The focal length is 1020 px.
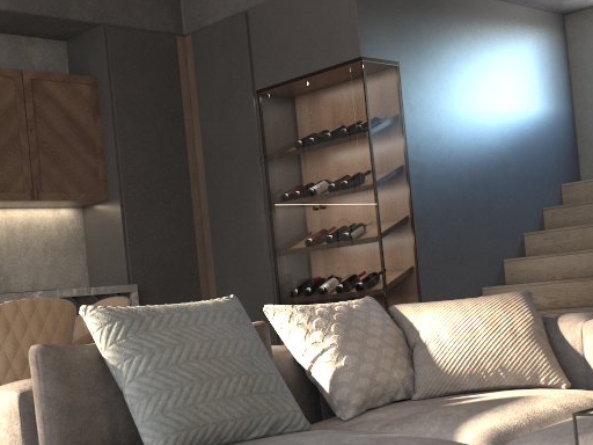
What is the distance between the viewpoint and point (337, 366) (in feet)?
10.4

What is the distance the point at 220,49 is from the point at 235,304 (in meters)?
4.58

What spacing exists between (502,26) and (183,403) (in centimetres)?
550

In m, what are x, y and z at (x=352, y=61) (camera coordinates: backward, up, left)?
(-6.42, 0.99, -0.35)

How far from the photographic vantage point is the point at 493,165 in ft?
23.6

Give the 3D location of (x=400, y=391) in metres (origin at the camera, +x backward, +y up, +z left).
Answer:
(-3.26, -0.54, -0.33)

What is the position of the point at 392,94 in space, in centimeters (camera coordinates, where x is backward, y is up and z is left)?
(-652, 81, -61)

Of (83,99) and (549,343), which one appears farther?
(83,99)

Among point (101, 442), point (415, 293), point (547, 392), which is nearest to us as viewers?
point (101, 442)

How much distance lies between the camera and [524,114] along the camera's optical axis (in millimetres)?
7509

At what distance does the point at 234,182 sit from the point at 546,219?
231cm

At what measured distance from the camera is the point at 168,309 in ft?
9.26

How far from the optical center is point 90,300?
674cm

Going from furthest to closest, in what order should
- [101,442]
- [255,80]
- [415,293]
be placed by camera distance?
[255,80], [415,293], [101,442]

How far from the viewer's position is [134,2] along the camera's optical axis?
7.38 m

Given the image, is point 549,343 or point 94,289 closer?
point 549,343

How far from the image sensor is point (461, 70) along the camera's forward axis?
7.05 m

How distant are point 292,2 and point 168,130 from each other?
1328mm

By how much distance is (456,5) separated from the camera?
279 inches

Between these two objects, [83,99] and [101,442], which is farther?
[83,99]

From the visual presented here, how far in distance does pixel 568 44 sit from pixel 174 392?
6.24m

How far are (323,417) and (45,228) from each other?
4.31 m

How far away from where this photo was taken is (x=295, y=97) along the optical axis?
6814 millimetres
